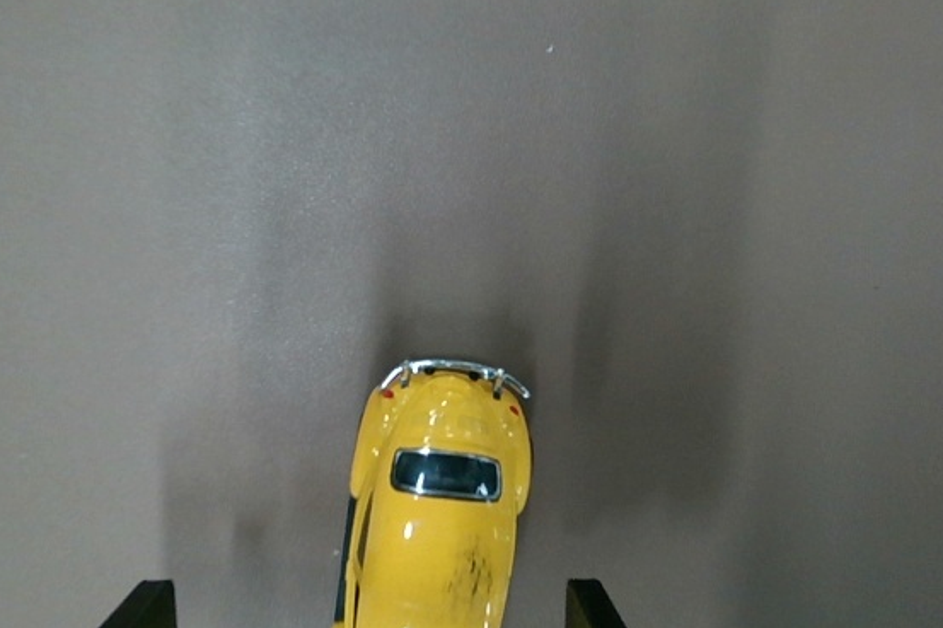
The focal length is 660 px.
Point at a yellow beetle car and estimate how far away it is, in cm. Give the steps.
Pixel: (440, 463)
Edges: (344, 544), (512, 567)
Size in pixels = √((512 - 344)² + (567 - 544)²) = 170 px
Real size ≈ 4.1 cm
Distance = focal length × real size / size in pixels = 660 × 4.1 / 170 = 15.9 cm
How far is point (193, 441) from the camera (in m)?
0.18
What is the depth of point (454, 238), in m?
0.18
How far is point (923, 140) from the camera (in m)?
0.18
